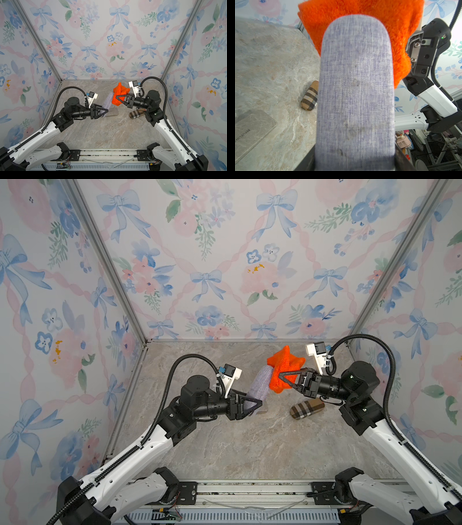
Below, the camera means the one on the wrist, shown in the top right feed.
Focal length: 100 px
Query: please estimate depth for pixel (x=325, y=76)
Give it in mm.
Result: Somewhere near 69 millimetres.
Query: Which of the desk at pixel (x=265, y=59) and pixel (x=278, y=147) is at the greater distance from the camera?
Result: The desk at pixel (x=265, y=59) is deeper.
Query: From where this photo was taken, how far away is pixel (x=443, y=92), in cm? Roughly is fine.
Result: I'd estimate 29 centimetres.
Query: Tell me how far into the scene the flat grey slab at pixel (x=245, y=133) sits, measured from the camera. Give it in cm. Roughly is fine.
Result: Looks like 25 centimetres.
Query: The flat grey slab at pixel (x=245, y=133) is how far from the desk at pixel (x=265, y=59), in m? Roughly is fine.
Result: Roughly 0.29 metres in a straight line.
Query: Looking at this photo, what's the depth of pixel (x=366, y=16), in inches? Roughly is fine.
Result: Roughly 3 inches.
